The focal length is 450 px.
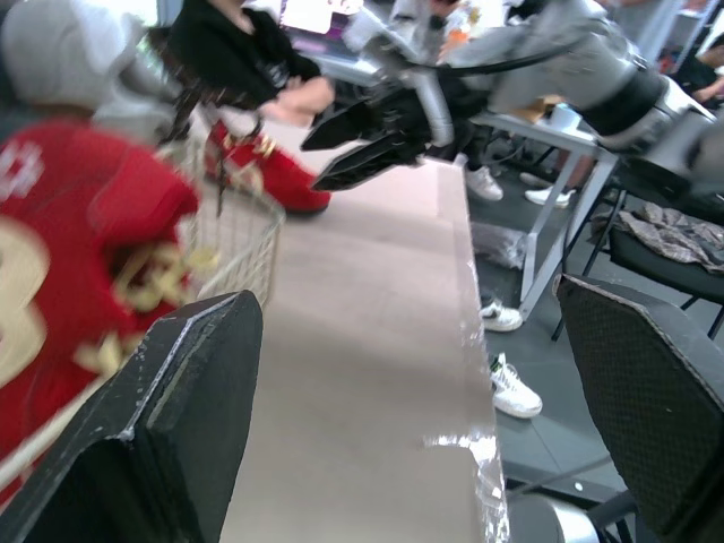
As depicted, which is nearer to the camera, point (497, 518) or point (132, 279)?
point (132, 279)

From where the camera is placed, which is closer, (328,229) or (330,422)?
(330,422)

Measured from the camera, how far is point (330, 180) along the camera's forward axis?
35.8 centimetres

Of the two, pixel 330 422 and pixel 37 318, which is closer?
pixel 37 318

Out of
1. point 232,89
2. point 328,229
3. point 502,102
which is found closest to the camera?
point 232,89

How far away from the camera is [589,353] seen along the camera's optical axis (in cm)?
8.8

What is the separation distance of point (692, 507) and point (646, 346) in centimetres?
2.3

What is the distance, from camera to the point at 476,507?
0.255m

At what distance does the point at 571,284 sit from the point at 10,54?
0.753ft

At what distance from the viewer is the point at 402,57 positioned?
0.301 metres

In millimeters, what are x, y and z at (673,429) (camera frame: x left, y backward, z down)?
(-45, -64, 23)

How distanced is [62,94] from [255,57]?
3.78 inches

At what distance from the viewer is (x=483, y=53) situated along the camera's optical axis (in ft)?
1.026

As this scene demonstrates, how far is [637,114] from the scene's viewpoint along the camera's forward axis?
1.068 ft

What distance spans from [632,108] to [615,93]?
18 millimetres

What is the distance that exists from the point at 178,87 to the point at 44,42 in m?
0.058

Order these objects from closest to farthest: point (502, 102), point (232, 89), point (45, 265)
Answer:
1. point (45, 265)
2. point (232, 89)
3. point (502, 102)

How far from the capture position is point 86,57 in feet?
0.605

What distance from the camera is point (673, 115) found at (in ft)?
1.053

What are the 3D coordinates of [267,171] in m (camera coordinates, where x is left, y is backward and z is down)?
(0.103, -0.464, -0.102)

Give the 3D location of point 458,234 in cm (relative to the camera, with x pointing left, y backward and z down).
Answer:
(-11.2, -53.3, -4.1)

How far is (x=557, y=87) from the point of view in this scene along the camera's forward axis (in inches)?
12.79

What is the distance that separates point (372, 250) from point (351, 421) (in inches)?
8.55
